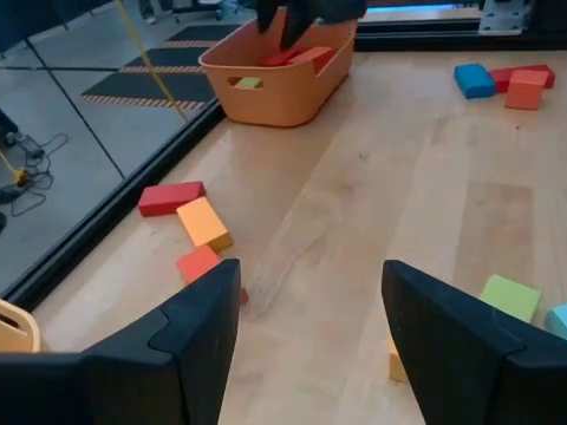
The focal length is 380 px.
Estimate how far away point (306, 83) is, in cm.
40.7
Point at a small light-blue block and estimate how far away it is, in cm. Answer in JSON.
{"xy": [474, 78], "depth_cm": 42.9}
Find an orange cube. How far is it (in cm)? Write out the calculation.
Position in the image: (528, 80)
Edge pixels: (522, 109), (531, 70)
Apparent size = √((531 − 522)² + (109 − 70)²) = 40 px
Actual size ≈ 3.9 cm
Depth = focal length × actual size ÷ apparent size = 380 × 3.9 ÷ 40 = 37.0 cm
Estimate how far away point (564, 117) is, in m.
0.371
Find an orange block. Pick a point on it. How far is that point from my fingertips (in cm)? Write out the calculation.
Where the fingertips would meet: pixel (311, 282), depth ≈ 11.0 cm
Orange block: pixel (203, 224), depth ≈ 32.8 cm
Ahead = object depth − fingertip depth = 32.8 − 11.0 = 21.8 cm
Right of the fingertips ≈ -7.2 cm
Down from the fingertips ≈ -1.1 cm
Distance = √(ahead² + right² + down²) = √(21.8² + (-7.2)² + (-1.1)²) = 23.0 cm
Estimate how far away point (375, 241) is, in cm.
30.0
